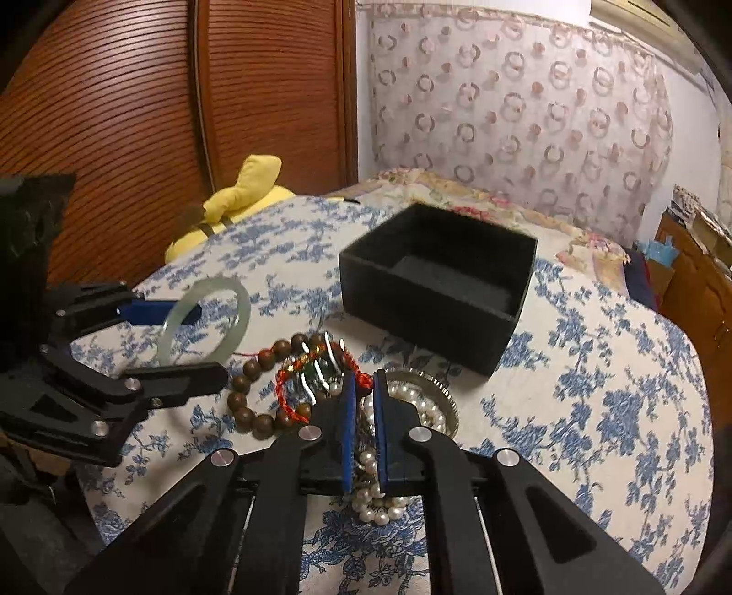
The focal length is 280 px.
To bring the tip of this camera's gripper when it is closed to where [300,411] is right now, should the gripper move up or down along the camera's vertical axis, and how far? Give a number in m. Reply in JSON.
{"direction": "down", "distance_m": 0.025}

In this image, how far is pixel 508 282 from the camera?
0.804 feet

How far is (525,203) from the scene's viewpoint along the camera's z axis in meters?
1.709

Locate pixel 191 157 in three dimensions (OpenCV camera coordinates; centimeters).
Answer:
(-54.4, -47.5, 66.6)

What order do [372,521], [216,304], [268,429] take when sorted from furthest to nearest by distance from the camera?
[216,304] > [268,429] > [372,521]

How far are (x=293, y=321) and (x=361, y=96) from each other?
7.489 ft

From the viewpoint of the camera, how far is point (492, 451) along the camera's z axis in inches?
5.54

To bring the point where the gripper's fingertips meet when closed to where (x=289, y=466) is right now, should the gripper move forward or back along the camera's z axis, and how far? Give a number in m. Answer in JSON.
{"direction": "back", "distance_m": 0.065}

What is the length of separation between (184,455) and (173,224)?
83.6 cm

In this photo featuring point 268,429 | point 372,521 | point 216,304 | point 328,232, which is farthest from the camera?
point 328,232

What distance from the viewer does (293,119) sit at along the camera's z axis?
35.80 inches

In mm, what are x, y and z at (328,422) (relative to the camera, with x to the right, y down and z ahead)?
(-12, 37, 88)

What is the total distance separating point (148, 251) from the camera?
2.192 ft

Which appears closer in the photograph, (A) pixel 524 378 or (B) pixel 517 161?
(A) pixel 524 378

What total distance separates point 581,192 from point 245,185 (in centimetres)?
203.0

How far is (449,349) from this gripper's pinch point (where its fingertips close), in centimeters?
8.2

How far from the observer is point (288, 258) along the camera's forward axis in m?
0.302

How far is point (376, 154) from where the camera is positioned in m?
2.109

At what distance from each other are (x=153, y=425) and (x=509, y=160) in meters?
2.174

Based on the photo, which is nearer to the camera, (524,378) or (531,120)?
(524,378)

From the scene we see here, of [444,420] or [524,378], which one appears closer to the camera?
[444,420]

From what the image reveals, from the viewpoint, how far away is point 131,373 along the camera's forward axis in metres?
0.088

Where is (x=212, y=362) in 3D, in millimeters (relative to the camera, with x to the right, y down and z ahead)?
(-73, 26, 120)

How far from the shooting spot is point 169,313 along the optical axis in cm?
15.6

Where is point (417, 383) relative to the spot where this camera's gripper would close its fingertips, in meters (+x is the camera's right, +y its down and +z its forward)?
(0.031, 0.009, 0.036)

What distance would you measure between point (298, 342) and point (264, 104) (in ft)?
3.249

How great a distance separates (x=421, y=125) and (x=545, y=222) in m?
1.271
